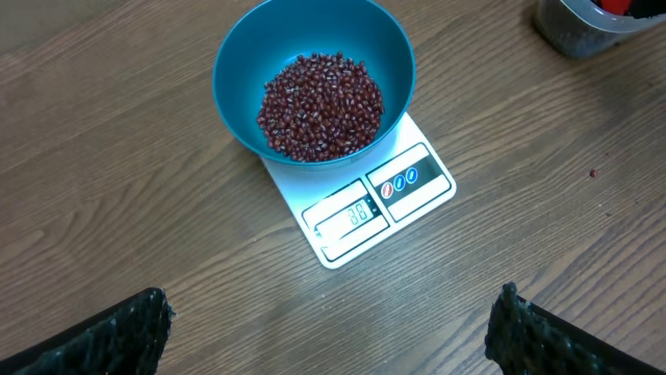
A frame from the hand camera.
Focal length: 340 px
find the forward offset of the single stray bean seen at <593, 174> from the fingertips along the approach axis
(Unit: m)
0.243 m
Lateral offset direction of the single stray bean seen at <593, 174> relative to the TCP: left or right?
Right
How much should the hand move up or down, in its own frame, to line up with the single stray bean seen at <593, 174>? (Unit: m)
Down by 0.065 m
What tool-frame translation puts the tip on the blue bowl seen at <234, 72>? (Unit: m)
Left by 0.089 m; up by 0.032 m; forward by 0.247 m
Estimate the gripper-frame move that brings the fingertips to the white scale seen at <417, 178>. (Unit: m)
Right by 0.082 m; down by 0.065 m; forward by 0.232 m
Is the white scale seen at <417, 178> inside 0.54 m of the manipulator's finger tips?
Yes
